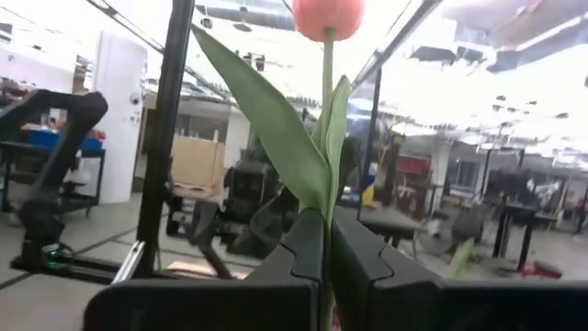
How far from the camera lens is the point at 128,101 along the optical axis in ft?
12.053

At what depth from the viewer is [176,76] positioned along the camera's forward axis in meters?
0.603

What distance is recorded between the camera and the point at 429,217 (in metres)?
4.372

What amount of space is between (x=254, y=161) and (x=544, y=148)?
5.208 metres

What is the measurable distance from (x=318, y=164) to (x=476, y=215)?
5005 mm

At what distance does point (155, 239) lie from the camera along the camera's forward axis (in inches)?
24.64

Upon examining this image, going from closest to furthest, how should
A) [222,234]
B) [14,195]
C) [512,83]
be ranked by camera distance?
1. [222,234]
2. [14,195]
3. [512,83]

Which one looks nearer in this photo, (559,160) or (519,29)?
(519,29)

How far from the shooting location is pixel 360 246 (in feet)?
0.241

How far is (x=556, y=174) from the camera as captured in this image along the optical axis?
13.615 feet

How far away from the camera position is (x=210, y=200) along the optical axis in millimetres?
376

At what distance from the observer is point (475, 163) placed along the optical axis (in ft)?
14.072

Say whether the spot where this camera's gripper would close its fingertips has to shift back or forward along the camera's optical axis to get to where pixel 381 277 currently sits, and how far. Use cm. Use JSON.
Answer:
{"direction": "back", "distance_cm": 5.0}

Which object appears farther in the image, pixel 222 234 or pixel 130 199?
pixel 130 199

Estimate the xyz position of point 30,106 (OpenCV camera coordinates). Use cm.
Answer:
(-55.6, -12.7, 62.0)

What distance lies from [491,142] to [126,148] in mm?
5012

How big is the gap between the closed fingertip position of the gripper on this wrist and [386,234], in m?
1.121

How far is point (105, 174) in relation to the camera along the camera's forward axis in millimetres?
3646

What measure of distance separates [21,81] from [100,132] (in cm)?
109.3

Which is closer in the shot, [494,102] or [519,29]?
[519,29]

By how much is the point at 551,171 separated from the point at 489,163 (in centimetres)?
82.9

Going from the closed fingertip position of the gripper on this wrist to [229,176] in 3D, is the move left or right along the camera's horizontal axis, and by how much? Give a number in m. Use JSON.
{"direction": "left", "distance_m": 0.099}

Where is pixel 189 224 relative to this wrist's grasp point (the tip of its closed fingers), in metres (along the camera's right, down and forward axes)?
(-0.146, 0.056, 0.274)

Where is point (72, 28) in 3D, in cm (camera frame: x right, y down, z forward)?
(-265.5, -165.2, 351.1)

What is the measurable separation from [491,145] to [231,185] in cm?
485.2

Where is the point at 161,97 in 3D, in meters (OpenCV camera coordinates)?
(-0.270, -0.141, 0.598)

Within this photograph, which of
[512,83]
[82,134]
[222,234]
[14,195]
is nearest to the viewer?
[222,234]
